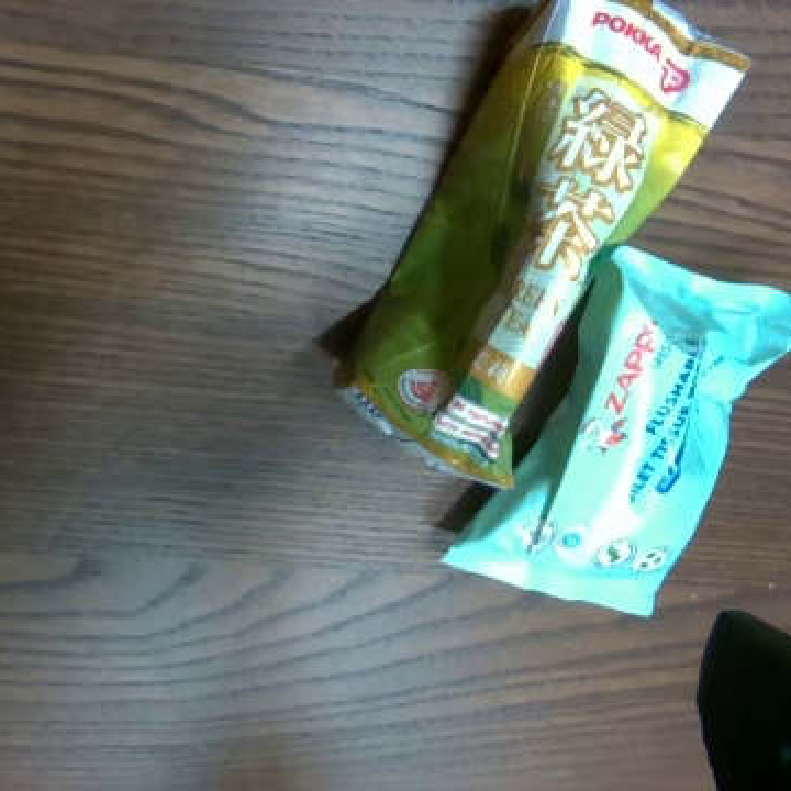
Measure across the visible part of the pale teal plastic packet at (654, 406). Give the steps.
Physical size ≈ 11.6 cm
Edge pixels: (557, 596), (719, 282)
Apparent size = √((719 - 557)² + (596 - 282)²) = 353 px
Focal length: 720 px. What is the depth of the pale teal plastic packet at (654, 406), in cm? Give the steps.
Depth = focal length · physical size / apparent size = 720 · 11.6 / 353 = 23.7 cm
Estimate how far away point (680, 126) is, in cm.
17.7
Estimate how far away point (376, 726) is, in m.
0.282
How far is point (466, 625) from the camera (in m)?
0.273
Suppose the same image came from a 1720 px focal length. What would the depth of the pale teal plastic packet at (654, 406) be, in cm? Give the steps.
Depth = focal length · physical size / apparent size = 1720 · 11.6 / 353 = 56.5 cm
